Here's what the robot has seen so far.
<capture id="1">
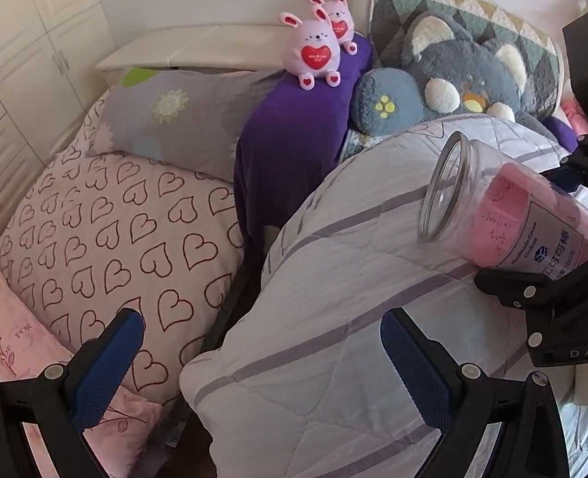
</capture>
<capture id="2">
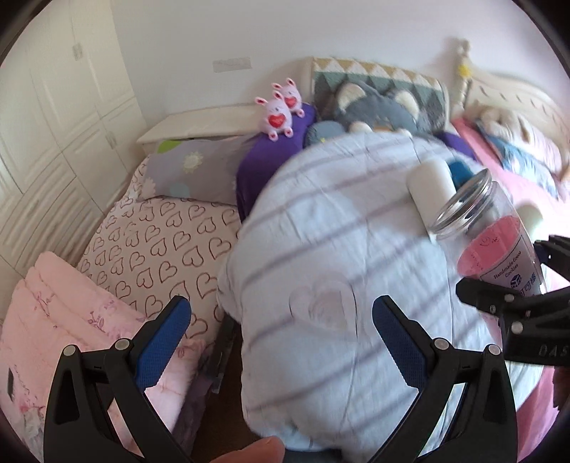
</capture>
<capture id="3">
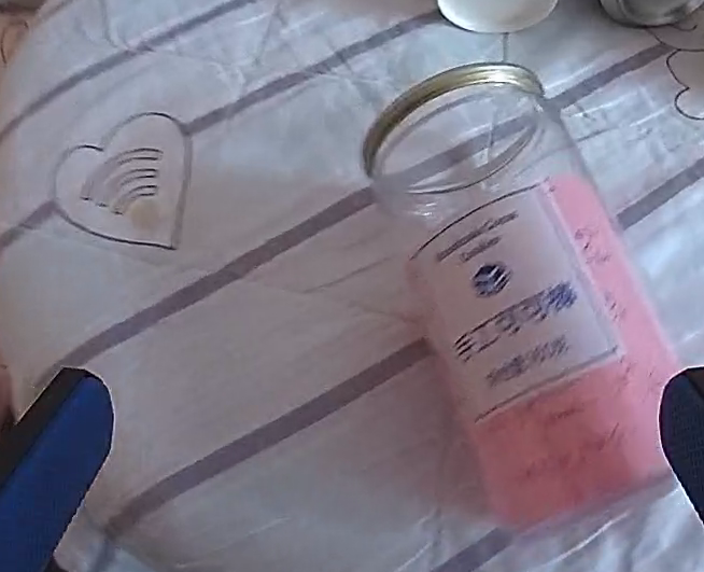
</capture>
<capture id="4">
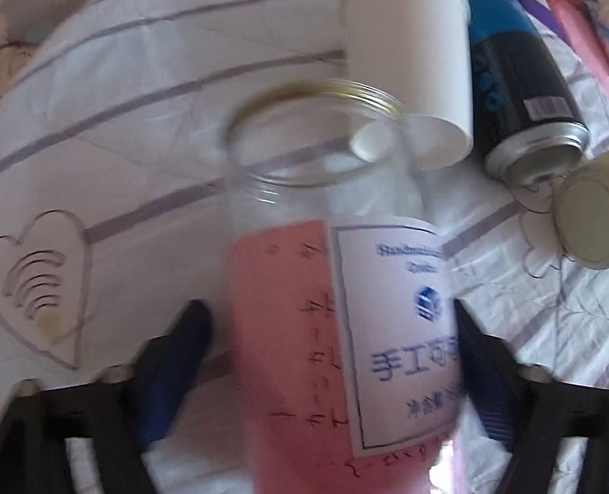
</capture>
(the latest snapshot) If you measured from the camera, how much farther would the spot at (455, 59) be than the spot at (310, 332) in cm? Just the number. 4.8
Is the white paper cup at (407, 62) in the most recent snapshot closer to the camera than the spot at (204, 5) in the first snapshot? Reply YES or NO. YES
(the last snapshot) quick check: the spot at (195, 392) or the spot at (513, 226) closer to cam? spot at (195, 392)
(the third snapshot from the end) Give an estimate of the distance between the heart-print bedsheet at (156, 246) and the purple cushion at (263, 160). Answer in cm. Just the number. 57.9
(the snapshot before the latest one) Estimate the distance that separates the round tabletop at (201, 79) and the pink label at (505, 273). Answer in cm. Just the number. 17.9
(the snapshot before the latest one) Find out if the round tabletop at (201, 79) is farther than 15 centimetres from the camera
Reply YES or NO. YES
